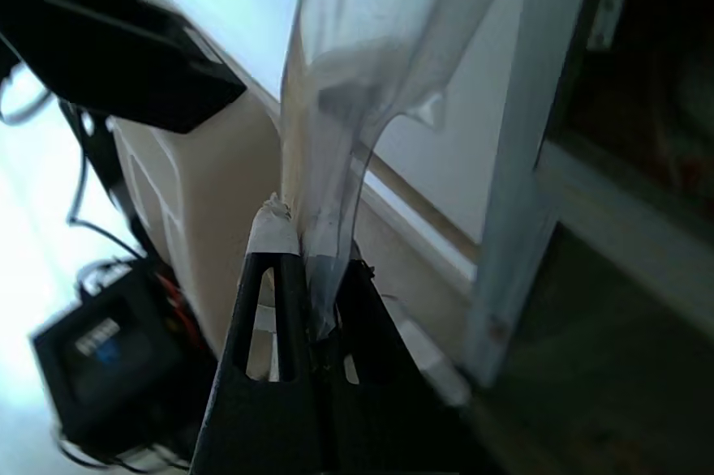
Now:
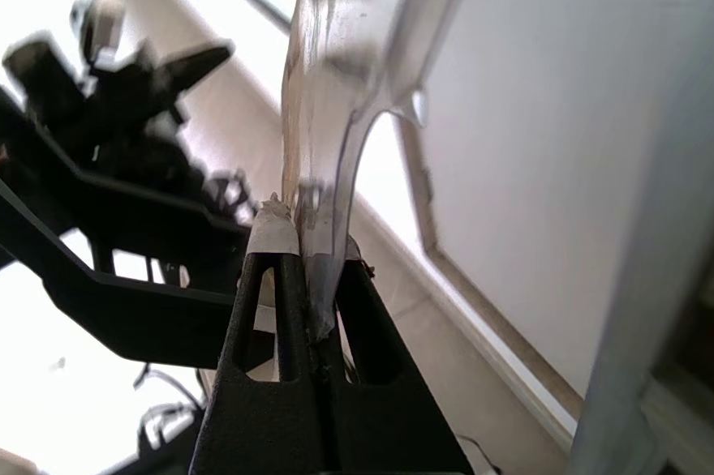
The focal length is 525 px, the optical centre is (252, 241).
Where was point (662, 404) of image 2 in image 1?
[554, 166]
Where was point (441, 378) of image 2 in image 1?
hidden
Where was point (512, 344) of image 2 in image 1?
[421, 210]
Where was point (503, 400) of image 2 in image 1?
[415, 265]
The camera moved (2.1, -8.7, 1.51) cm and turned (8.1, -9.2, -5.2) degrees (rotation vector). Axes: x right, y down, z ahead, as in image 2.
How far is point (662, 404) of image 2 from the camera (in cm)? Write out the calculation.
In image 1: (554, 166)
Lens distortion: too large to triangulate
Estimated depth ≈ 33.4 cm
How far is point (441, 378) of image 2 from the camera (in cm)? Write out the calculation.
In image 1: hidden, so can't triangulate
Estimated depth ≈ 137.5 cm
